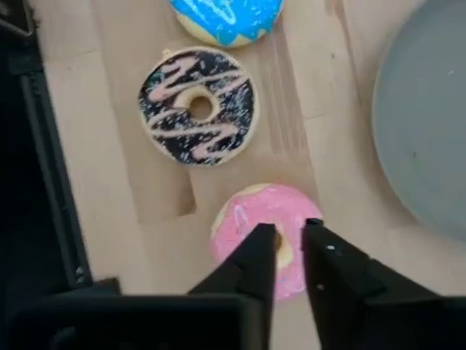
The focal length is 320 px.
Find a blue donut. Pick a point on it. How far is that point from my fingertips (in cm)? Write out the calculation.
Where the fingertips would meet: pixel (288, 230), depth ≈ 10.9 cm
Blue donut: pixel (235, 19), depth ≈ 21.0 cm
Forward = object depth - fingertip depth = 21.0 - 10.9 = 10.1 cm
Right of the fingertips ≈ -2.6 cm
Down from the fingertips ≈ -12.3 cm
Total distance = √(forward² + right² + down²) = √(10.1² + (-2.6)² + (-12.3)²) = 16.1 cm
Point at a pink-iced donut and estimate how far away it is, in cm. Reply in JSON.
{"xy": [270, 203], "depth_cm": 21.7}
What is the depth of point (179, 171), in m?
0.24
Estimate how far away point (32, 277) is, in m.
0.25
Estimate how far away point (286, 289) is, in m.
0.22
